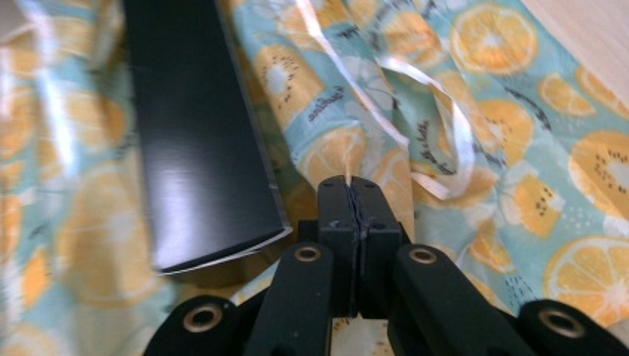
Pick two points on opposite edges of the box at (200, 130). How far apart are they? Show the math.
Physical size ≈ 4.9 cm
Opposite edges: (140, 138), (255, 123)
Size in the image = √((255 - 140)² + (138 - 123)²) = 116 px
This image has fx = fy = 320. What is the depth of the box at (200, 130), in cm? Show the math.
Distance = focal length · physical size / size in the image = 320 · 4.9 / 116 = 13.5 cm
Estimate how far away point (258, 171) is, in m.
0.128
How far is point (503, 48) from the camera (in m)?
0.202
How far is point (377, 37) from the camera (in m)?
0.206
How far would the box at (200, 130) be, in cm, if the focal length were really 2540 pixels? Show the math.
Distance = focal length · physical size / size in the image = 2540 · 4.9 / 116 = 107.3 cm
